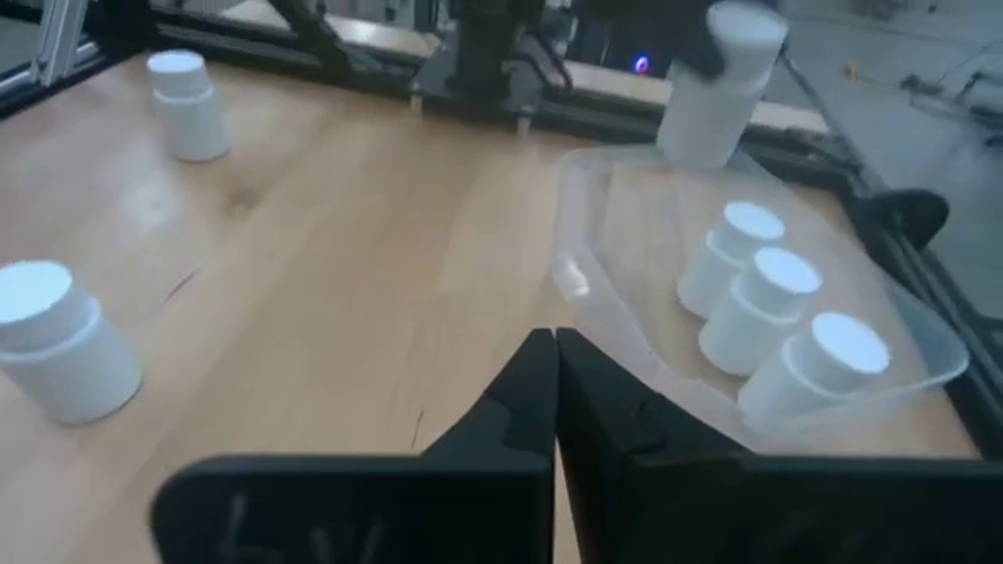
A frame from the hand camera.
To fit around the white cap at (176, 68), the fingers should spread 3 centimetres.
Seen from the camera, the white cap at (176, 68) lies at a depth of 35 centimetres.
